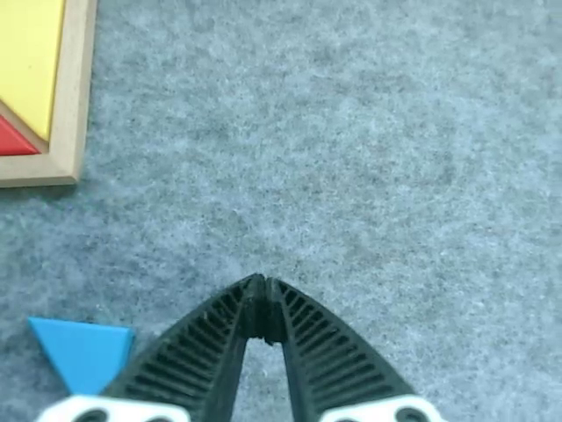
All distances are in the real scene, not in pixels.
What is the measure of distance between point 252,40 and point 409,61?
70mm

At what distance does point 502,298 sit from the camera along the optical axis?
15.0cm

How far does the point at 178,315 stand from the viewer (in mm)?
144

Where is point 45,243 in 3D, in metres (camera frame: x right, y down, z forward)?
(-0.091, 0.012, 0.149)

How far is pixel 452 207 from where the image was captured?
0.518ft

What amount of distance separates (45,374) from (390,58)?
0.183m

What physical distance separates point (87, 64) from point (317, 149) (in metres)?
0.101

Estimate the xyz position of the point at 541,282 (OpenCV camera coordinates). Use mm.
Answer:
(96, 27, 152)

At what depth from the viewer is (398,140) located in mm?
165

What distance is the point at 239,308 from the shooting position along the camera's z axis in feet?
0.351

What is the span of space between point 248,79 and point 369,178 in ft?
0.221

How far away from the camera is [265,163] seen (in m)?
0.160

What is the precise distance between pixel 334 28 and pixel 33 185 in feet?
0.464

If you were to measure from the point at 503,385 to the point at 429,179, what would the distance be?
8.0 centimetres

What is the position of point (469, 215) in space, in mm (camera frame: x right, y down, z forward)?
(71, 2, 157)

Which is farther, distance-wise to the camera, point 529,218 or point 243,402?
point 529,218

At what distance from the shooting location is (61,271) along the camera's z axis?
0.146 m

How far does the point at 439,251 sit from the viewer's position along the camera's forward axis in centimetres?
15.3

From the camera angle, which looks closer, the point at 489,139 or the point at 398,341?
the point at 398,341

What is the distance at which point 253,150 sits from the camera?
0.530 ft
